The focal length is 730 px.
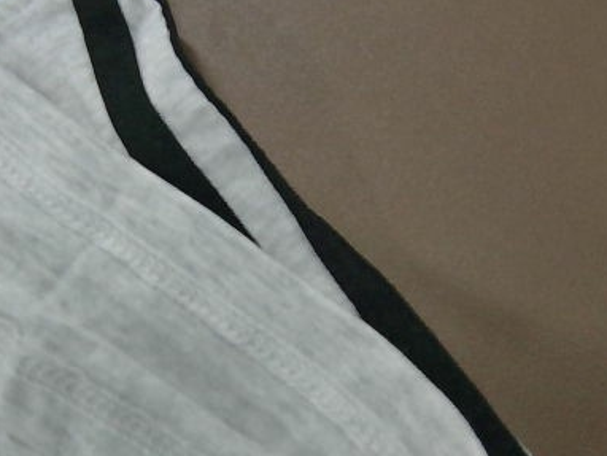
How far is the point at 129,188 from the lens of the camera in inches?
6.77

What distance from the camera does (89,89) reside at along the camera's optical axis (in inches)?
6.99

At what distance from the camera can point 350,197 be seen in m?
0.170

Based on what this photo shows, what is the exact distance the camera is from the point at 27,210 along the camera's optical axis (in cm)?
17.2

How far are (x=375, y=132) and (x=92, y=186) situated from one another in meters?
0.068

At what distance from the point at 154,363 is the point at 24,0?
96mm

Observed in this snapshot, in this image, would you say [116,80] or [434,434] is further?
[116,80]

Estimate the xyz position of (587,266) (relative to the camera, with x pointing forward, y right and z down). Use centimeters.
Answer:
(16.4, 6.1, 0.8)

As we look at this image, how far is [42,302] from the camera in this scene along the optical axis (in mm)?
167

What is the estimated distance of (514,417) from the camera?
6.30 inches

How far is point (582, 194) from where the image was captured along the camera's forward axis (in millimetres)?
167

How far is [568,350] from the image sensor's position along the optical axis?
162mm

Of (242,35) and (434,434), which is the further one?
(242,35)

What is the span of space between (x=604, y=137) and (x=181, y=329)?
0.104 m

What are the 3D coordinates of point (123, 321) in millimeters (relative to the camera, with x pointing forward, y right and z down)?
(168, -42, 22)

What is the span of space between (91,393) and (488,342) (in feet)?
0.295

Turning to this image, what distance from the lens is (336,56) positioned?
0.577 feet

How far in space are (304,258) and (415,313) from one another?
1.09 inches

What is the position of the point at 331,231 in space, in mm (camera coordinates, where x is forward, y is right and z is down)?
(169, 6, 1)

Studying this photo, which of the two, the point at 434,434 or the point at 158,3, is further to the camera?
the point at 158,3
